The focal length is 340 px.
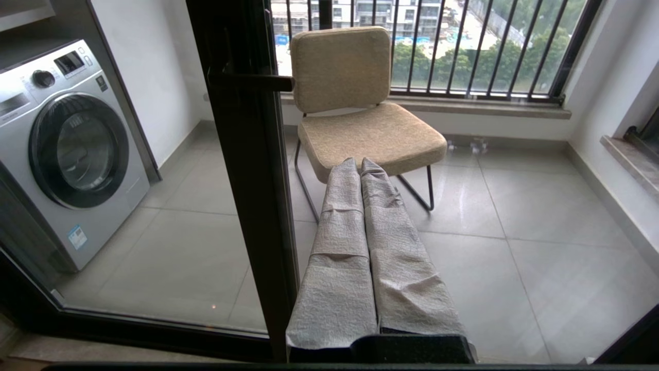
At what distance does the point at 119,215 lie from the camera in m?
1.571

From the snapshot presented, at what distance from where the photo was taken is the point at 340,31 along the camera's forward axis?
157.6cm

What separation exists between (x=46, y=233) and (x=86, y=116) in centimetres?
47.4

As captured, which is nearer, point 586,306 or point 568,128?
point 586,306

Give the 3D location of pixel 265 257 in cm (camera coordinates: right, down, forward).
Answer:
(-13.6, 13.9, 74.3)

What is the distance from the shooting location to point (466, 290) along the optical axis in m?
1.383

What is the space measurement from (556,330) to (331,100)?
4.510 ft

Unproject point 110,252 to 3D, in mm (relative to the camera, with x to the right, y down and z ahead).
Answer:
(-1001, 265, 1550)

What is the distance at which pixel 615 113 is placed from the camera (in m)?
1.732

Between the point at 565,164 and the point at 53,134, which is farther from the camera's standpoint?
the point at 565,164

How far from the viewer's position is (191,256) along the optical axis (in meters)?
1.531

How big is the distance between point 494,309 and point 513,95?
1399 millimetres

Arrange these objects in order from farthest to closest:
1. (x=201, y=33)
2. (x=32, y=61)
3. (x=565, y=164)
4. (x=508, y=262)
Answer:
(x=565, y=164)
(x=508, y=262)
(x=32, y=61)
(x=201, y=33)

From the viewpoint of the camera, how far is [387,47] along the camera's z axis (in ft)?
5.505

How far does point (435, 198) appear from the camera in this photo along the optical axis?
1.768m

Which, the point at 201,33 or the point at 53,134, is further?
the point at 53,134

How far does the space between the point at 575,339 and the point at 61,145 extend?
80.00 inches

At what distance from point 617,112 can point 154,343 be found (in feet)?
7.758

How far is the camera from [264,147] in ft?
1.813

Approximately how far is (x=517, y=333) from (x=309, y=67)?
1419 millimetres

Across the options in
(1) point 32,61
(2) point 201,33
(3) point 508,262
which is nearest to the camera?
(2) point 201,33

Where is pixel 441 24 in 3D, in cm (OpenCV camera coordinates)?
(63.7, -94.6, 185.9)

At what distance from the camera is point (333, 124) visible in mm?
1662
